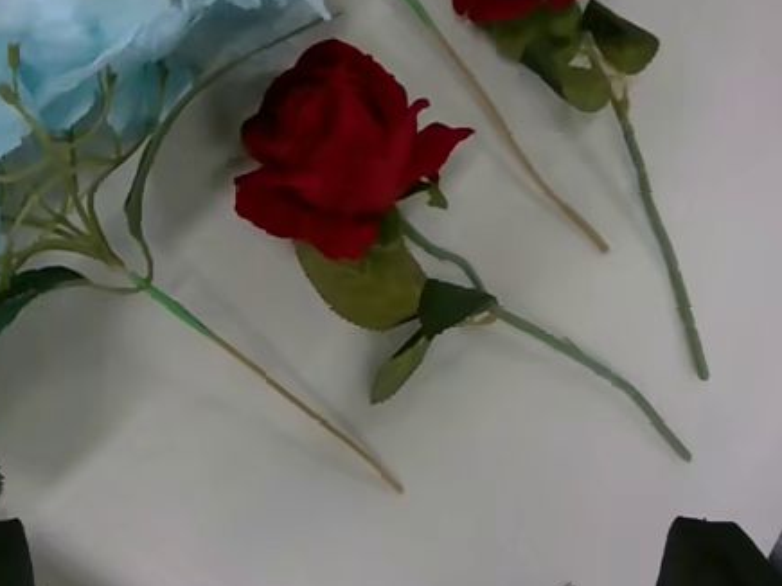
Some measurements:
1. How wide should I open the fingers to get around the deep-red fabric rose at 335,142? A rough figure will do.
7 cm.
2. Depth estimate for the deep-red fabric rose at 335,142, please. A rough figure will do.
26 cm.
